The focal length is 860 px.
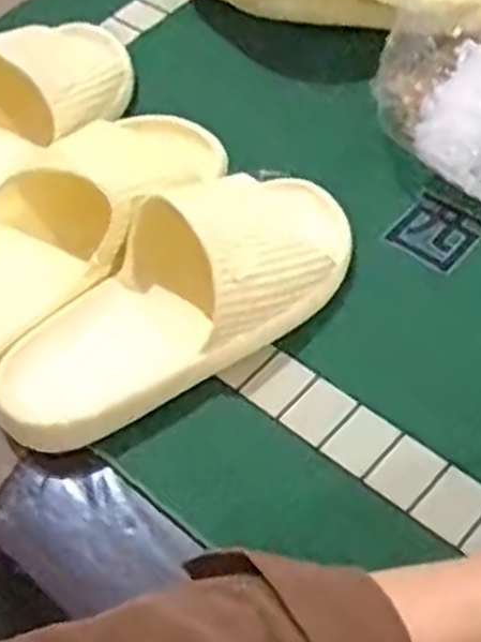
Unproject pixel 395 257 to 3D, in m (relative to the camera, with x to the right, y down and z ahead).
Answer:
(0.102, -0.040, 0.578)

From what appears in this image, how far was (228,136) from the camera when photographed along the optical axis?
0.823 meters

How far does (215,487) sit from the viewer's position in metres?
0.482

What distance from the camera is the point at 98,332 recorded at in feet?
1.709

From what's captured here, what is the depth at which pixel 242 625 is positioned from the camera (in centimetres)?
30.1

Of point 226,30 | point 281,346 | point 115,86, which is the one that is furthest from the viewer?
point 226,30

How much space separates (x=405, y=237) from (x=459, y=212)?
0.126 ft

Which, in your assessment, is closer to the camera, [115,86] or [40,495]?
[40,495]

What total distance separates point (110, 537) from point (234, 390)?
0.376 ft

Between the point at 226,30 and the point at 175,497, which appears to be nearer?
the point at 175,497

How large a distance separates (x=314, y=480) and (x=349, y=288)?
0.142 metres

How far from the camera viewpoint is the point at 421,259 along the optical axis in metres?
0.572

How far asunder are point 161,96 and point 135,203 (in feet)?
0.932

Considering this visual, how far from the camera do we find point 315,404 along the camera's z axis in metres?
0.507

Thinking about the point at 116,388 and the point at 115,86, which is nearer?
the point at 116,388

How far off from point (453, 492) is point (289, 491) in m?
0.089

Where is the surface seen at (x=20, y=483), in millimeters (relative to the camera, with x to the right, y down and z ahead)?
(-127, 94, 486)

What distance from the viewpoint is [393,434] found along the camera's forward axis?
19.27 inches

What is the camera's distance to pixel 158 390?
50.4cm

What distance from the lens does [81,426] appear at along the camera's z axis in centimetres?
49.2

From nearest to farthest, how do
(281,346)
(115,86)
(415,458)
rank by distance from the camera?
(415,458) → (281,346) → (115,86)

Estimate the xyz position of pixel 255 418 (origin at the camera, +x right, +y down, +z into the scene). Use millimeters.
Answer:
(9, 57, 498)

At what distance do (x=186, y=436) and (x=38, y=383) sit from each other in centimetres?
9.4
